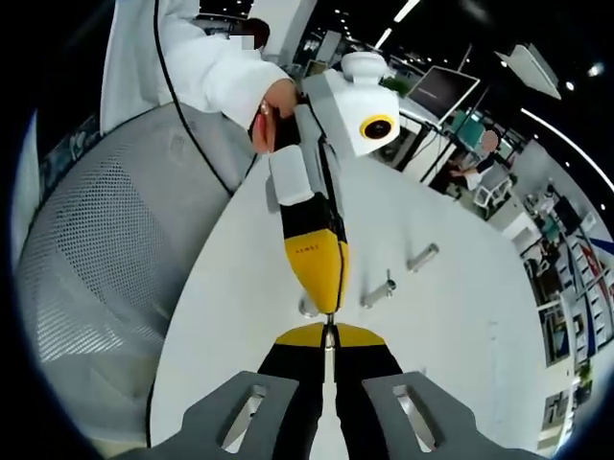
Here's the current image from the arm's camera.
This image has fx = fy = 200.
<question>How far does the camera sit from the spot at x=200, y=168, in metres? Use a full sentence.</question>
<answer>Measured from the camera, the spot at x=200, y=168 is 0.247 metres away.</answer>
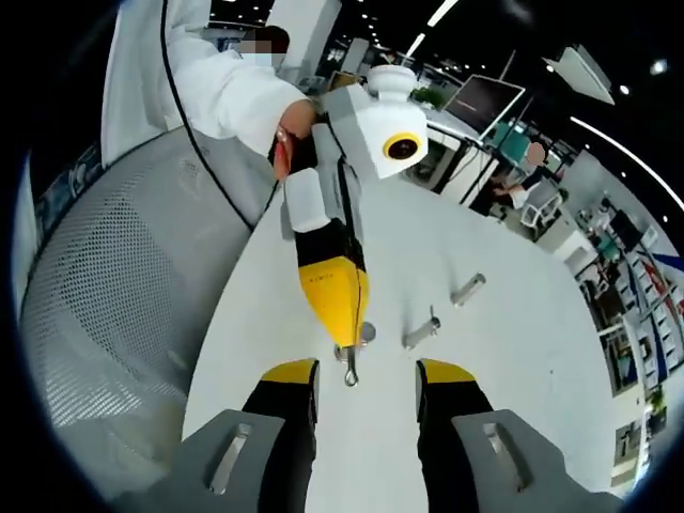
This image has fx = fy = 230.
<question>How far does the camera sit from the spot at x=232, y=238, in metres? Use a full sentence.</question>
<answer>Measured from the camera, the spot at x=232, y=238 is 0.278 metres away.</answer>
